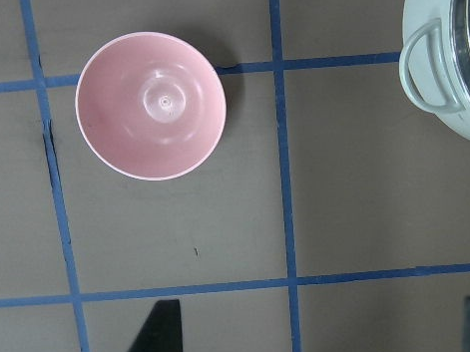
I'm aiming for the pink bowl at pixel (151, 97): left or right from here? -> left
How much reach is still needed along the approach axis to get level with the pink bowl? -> approx. 0.309 meters
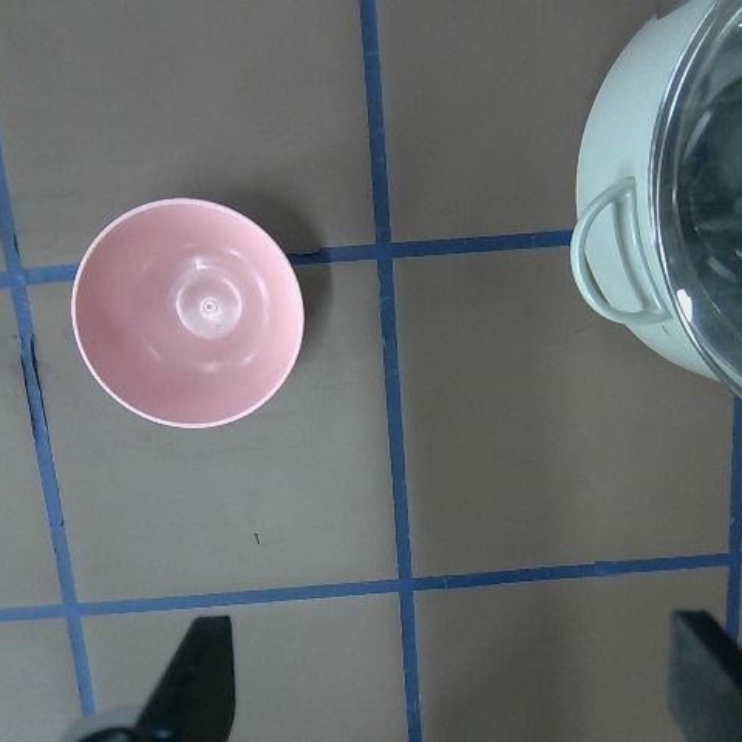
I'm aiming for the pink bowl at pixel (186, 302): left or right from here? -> left
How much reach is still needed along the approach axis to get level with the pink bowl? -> approx. 0.311 meters
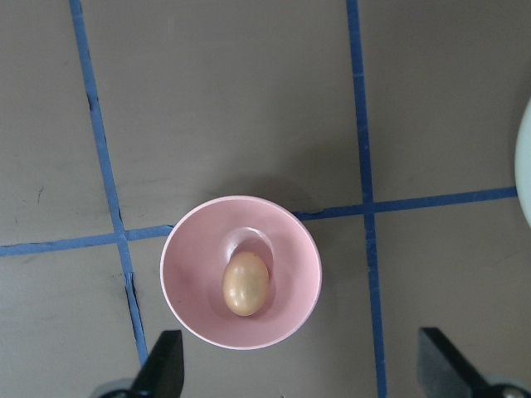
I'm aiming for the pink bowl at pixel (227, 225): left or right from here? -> left
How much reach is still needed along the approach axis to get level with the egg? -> approx. 0.178 meters
